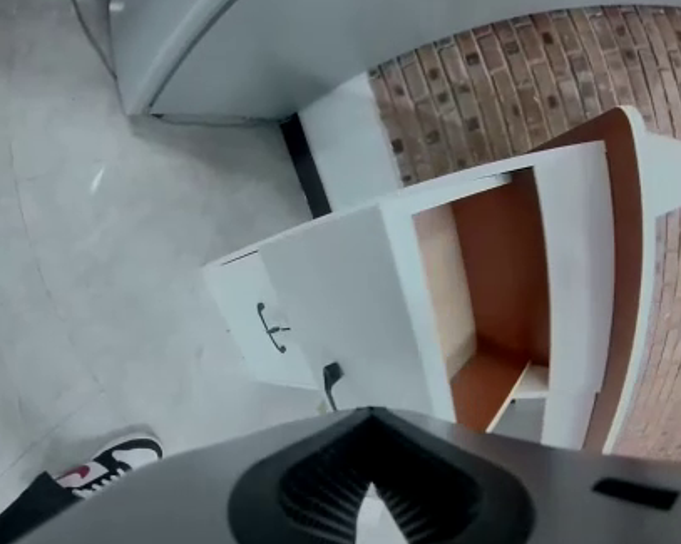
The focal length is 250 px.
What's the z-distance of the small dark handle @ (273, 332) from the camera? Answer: 18.3 inches
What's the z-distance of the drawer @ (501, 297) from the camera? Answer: 12.8 inches
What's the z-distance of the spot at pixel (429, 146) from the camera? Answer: 27.8 inches
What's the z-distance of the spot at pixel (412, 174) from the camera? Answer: 30.1 inches
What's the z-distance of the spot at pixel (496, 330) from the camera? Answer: 13.6 inches
